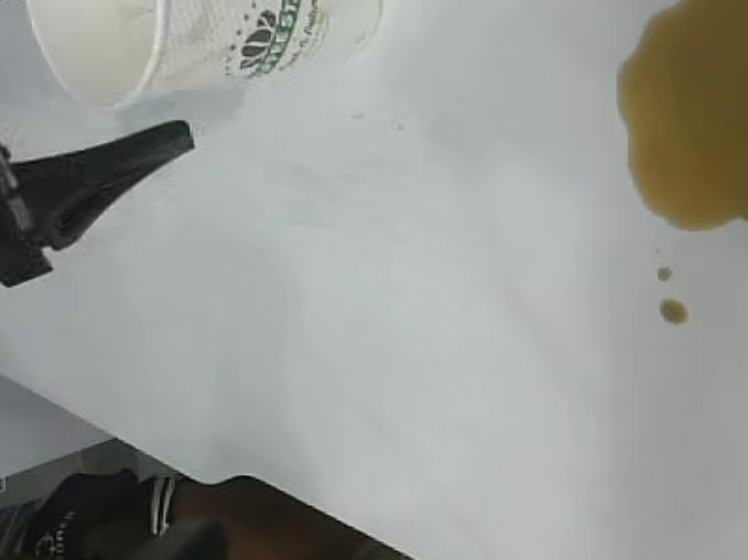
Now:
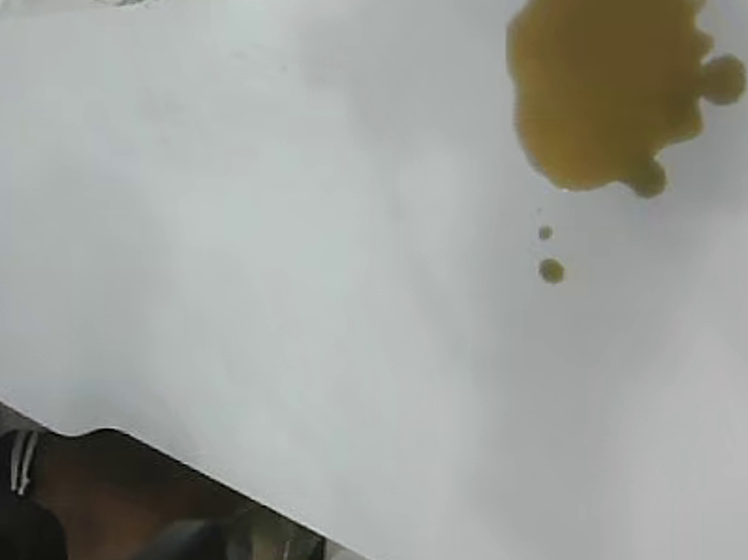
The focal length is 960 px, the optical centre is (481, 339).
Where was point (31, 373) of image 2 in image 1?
[170, 424]
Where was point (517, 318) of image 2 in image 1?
[639, 359]
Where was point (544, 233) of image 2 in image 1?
[663, 275]
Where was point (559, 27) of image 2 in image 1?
[671, 70]
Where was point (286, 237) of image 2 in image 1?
[407, 287]
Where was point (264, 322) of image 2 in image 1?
[387, 370]
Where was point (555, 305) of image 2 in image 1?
[678, 345]
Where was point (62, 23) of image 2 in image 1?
[194, 95]
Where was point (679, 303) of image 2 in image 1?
out of view
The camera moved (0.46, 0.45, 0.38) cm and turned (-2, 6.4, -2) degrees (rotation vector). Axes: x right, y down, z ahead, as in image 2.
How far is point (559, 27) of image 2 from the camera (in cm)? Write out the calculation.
Match in image 1: (671, 70)
Lens distortion: small
Without the rotation = (671, 70) rotated by (2, -6.4, 2) degrees = (573, 43)
Shift in y = 43 − 27 = 16 px
Pixels from centre = 43 − 339 = -296 px
Depth = (focal length × move down − pixels from centre × move ahead) / shift = (960 × 0.45 − (-296) × 0.38) / 16 = (432 − (-112.48)) / 16 = 544.48 / 16 = 34.0 cm
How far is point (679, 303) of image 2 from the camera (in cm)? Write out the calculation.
Match in image 1: out of view, so can't triangulate
Estimated depth ≈ 33.0 cm
